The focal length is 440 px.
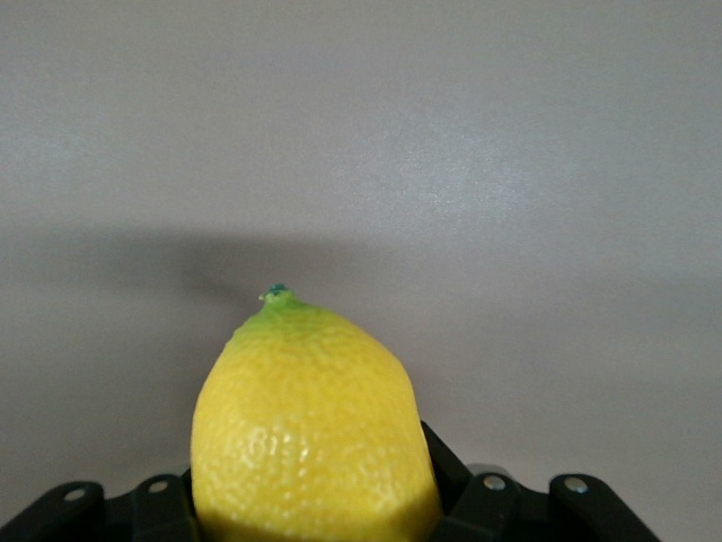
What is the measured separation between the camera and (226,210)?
22.8 centimetres

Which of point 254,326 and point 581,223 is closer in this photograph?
point 254,326

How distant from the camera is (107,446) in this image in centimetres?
24.1

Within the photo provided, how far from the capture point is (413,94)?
0.224m

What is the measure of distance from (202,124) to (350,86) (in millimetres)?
78

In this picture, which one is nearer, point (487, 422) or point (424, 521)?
point (424, 521)

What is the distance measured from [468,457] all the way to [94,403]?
211mm

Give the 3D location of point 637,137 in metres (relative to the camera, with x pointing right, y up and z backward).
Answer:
(0.146, 0.072, -0.230)

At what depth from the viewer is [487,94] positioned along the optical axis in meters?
0.225

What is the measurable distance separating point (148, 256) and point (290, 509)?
0.180 metres

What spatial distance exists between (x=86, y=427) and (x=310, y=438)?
210mm

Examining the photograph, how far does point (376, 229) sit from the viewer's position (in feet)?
0.759

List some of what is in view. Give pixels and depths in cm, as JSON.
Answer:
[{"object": "lemon", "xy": [310, 429], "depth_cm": 9.4}]

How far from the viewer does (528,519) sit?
0.099 meters

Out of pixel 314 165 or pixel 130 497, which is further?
pixel 314 165

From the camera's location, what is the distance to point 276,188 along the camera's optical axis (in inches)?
8.94

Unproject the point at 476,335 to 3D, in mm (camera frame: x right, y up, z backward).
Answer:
(62, -35, -240)

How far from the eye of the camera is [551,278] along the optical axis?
23.8 cm
